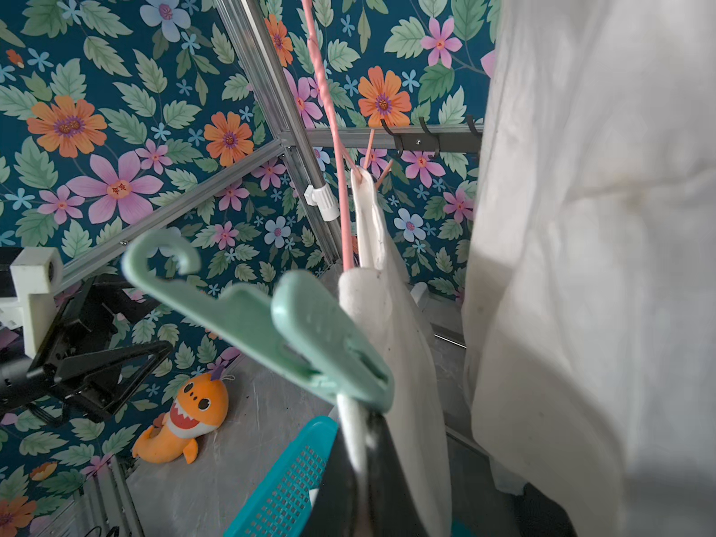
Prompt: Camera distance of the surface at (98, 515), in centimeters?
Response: The depth is 62.5 centimeters.

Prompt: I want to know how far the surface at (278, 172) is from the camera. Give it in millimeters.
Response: 834 millimeters, roughly.

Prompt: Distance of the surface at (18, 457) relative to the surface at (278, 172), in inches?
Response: Around 30.8 inches, point to point.

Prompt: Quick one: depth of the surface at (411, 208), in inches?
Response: The camera is 25.9 inches from the surface at (411, 208).

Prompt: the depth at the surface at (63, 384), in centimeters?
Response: 24.6 centimeters.

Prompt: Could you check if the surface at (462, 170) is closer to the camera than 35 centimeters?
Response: no

